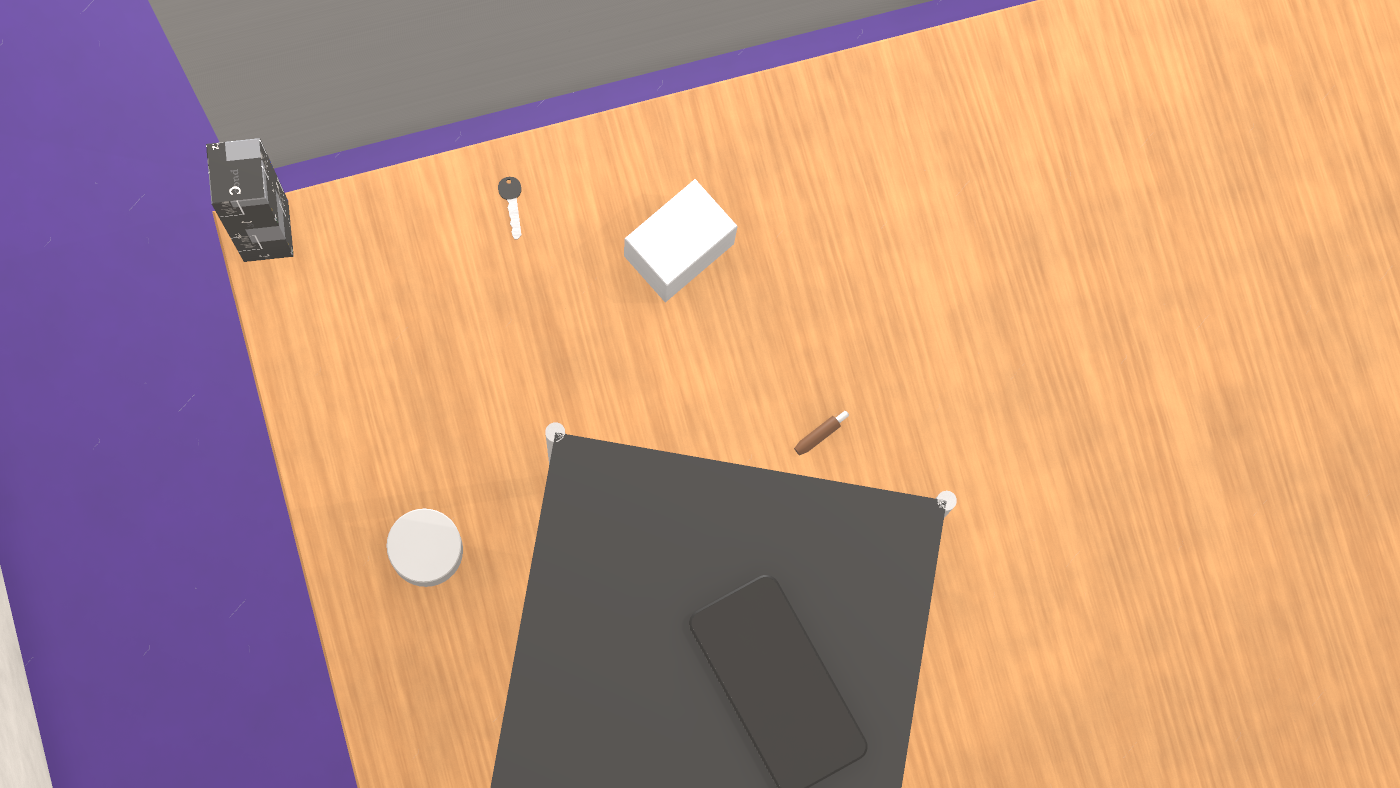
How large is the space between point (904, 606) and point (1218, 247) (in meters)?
0.493

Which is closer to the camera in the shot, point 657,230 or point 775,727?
point 775,727

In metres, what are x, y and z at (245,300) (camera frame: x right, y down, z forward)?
(-0.364, -0.075, 2.296)

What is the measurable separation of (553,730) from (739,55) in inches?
45.36

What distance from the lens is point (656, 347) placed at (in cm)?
230.0

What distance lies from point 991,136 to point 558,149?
13.90 inches

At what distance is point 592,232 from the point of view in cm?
231.5

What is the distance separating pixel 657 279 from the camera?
225.9cm

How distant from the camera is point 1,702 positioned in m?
2.681

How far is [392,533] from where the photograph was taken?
2234mm

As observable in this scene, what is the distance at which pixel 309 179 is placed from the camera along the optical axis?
294.4cm

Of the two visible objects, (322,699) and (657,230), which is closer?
(657,230)

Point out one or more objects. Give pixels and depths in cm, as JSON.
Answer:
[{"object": "cylinder", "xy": [424, 547], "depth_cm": 223.3}, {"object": "key", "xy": [511, 197], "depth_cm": 231.5}]

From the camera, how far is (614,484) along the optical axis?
2033mm

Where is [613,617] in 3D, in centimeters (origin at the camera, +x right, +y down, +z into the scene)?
(-6.1, 15.7, 201.6)

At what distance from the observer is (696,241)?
7.385 feet

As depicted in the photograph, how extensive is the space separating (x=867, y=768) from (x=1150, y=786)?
0.347 meters

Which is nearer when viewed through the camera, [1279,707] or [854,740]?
[854,740]
